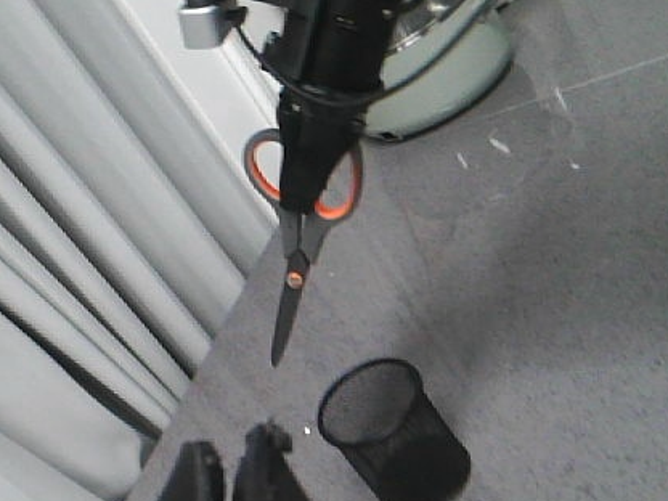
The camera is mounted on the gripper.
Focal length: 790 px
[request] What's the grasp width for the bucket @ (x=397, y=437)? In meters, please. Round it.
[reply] 0.08 m.
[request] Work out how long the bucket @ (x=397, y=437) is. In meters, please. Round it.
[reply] 0.13 m.
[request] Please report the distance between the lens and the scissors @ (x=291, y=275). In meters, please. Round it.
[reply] 0.55 m.
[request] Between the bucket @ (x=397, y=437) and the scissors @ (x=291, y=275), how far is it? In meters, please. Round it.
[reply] 0.14 m.
